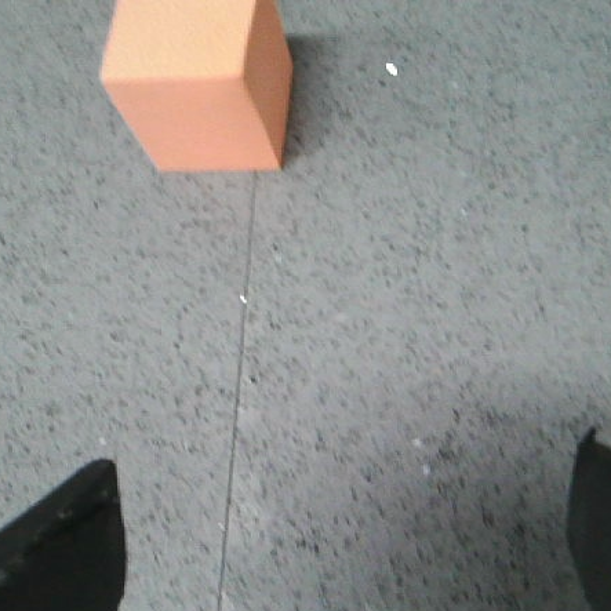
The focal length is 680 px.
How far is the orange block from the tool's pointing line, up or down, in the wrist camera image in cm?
up 6.7 centimeters
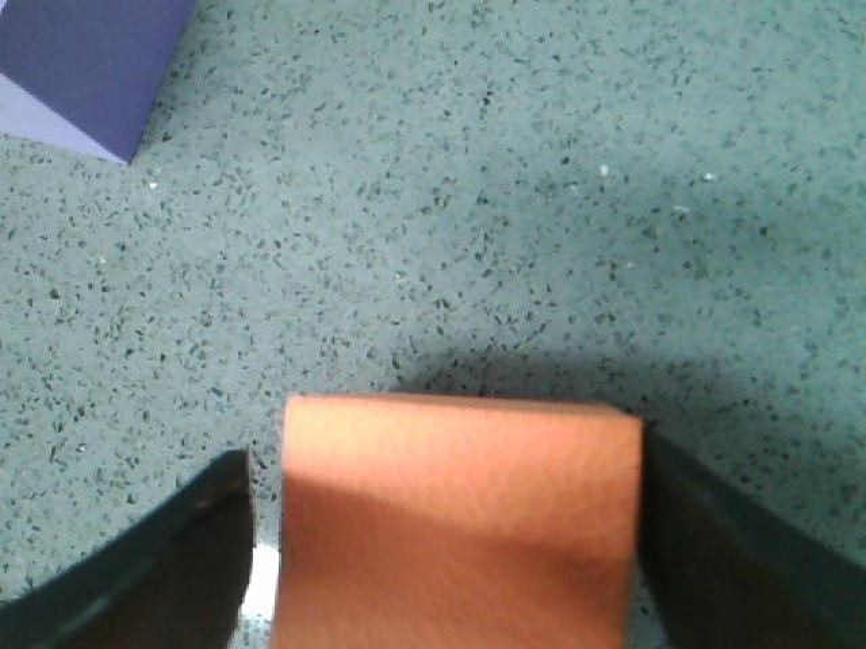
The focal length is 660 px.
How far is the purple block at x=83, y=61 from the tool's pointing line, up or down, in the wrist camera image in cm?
up 7.0 centimeters
